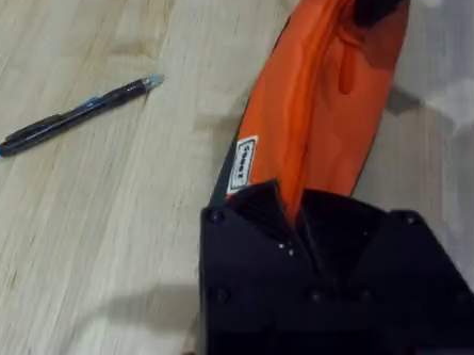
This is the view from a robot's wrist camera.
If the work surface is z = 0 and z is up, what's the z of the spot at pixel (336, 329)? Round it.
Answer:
Relative to the work surface, the height of the spot at pixel (336, 329) is 0.18 meters.
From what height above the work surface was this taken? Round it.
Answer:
The lens's height over the work surface is 0.27 meters.
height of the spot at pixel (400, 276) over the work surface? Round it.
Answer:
The spot at pixel (400, 276) is 0.17 meters above the work surface.
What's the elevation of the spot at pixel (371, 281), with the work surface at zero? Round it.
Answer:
The spot at pixel (371, 281) is 0.17 meters above the work surface.
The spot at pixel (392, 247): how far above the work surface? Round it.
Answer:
The spot at pixel (392, 247) is 0.16 meters above the work surface.
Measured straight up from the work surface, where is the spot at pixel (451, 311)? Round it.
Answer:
Measured up from the work surface, the spot at pixel (451, 311) is at 0.18 meters.
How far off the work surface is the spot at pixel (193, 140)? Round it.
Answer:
Relative to the work surface, the height of the spot at pixel (193, 140) is 0.00 meters.
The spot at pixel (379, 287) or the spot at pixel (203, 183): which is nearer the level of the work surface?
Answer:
Of the spot at pixel (379, 287) and the spot at pixel (203, 183), the spot at pixel (203, 183) is lower.
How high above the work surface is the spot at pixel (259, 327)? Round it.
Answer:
The spot at pixel (259, 327) is 0.18 meters above the work surface.
